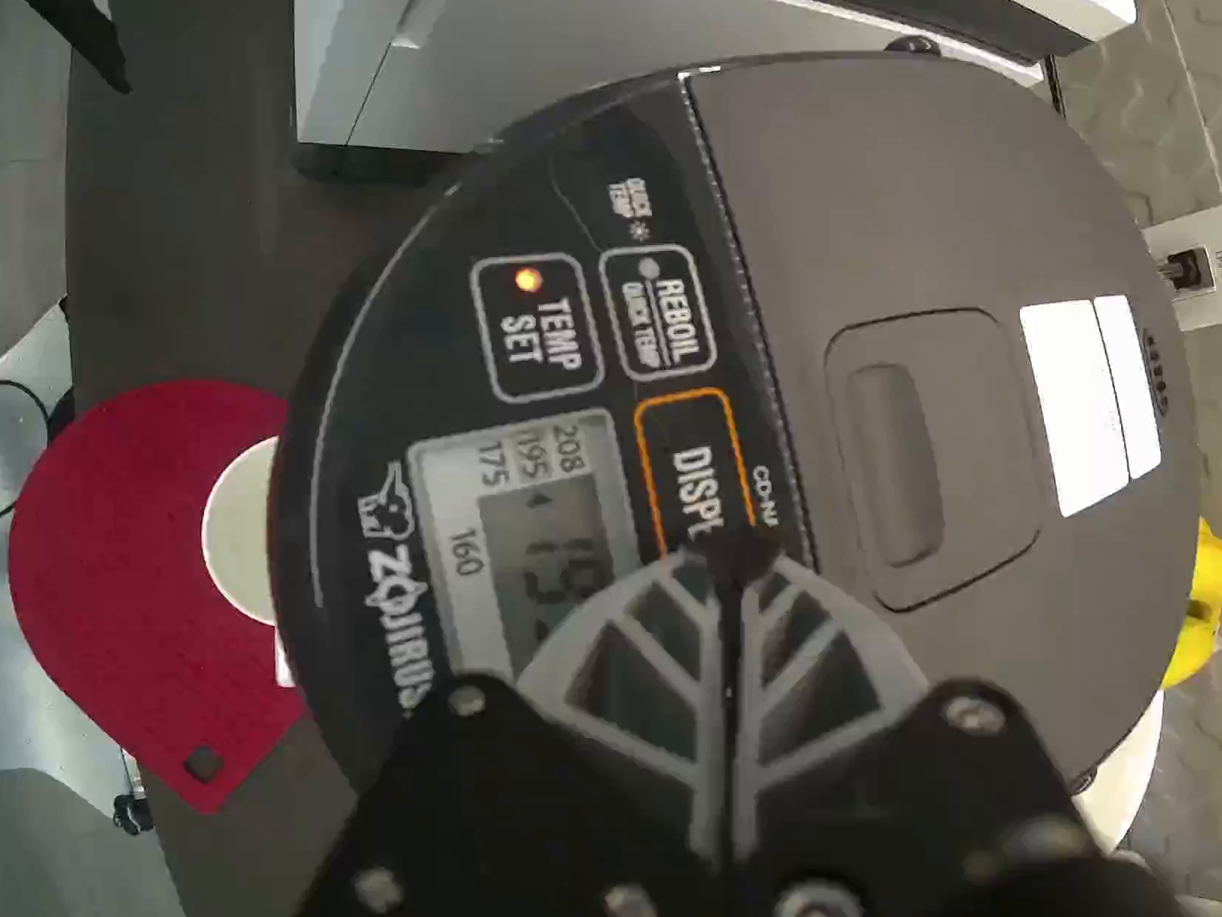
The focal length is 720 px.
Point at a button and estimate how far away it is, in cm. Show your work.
Location: (534, 307)
Endpoints: (523, 255), (550, 396)
Span in the image = sqrt((550 - 523)^2 + (396 - 255)^2) = 144 px
Actual span ≈ 2.2 cm
Distance from the camera = focal length * actual span / span in the image = 720 * 2.2 / 144 = 11.0 cm
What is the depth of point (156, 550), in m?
0.318
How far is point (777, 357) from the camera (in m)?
0.132
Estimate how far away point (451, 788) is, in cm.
6.3
